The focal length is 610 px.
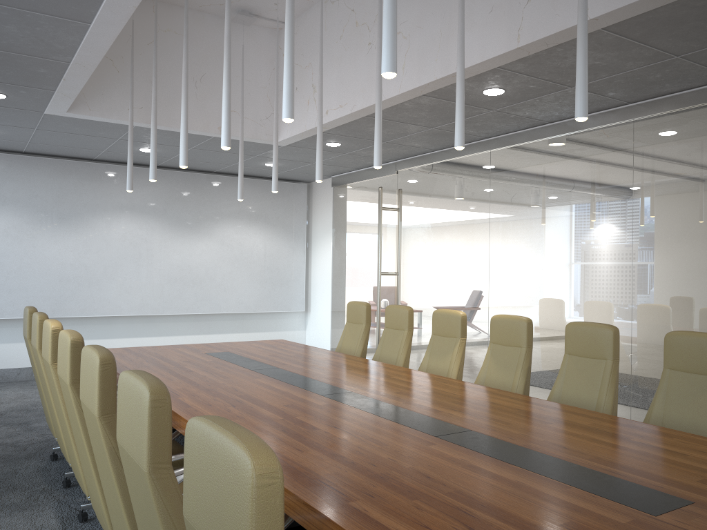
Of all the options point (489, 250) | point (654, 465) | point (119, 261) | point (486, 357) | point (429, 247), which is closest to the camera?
point (654, 465)

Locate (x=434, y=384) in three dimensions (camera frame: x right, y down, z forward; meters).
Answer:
(0.63, 0.92, 4.72)

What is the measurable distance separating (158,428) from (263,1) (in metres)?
6.64

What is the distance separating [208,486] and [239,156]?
21.7 feet

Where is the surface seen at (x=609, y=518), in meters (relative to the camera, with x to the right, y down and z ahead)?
(0.91, 0.90, 2.17)

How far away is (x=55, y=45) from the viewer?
482cm

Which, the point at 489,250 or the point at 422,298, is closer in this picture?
the point at 489,250

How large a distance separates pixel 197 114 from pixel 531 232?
4.36 metres

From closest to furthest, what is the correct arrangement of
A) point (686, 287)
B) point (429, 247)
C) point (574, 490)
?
point (574, 490) < point (686, 287) < point (429, 247)

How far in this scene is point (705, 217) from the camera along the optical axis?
560cm

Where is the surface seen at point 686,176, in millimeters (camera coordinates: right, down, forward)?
(3128, -833, 5749)

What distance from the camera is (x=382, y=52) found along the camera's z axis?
2.71m

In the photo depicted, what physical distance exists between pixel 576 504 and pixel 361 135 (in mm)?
6150

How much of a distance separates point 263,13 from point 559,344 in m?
5.40

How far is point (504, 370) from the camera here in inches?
204

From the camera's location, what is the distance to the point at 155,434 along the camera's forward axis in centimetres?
185

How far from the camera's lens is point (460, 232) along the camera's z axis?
8354 millimetres

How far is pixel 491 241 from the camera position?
25.8ft

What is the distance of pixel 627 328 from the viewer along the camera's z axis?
6.23m

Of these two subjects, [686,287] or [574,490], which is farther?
[686,287]

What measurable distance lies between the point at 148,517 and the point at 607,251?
18.5 feet

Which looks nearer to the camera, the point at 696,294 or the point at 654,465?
the point at 654,465

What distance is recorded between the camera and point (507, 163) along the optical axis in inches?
301
